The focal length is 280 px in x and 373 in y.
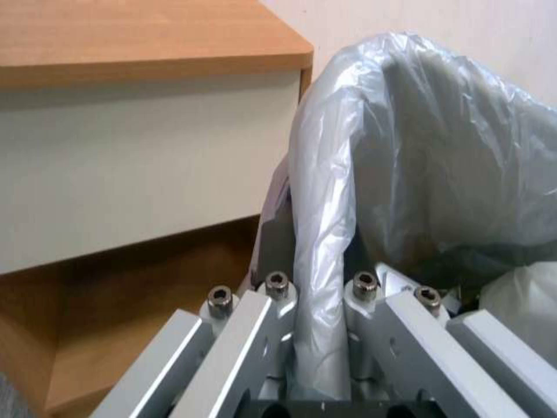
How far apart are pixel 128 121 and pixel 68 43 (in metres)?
0.064

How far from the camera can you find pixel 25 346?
15.59 inches

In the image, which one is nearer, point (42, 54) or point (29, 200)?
point (42, 54)

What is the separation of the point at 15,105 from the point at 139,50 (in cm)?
10.2

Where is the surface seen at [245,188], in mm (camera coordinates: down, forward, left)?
(-19, 356, 41)

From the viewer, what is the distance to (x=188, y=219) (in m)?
0.347

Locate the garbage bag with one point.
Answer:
(322, 279)

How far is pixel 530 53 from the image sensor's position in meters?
0.997

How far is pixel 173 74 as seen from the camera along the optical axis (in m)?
0.246

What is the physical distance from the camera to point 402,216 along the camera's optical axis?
0.580ft

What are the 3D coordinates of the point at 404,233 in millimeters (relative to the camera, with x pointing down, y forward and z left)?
(12, 184, -82)

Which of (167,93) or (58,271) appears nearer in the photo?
(167,93)

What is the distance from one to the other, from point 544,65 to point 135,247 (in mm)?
1466

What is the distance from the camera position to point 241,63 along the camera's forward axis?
261mm

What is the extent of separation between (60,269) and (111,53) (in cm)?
45.5

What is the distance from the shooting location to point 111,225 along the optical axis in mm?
311

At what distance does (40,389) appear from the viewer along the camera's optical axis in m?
0.417

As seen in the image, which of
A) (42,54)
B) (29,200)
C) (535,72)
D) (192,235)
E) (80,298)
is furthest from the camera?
(535,72)
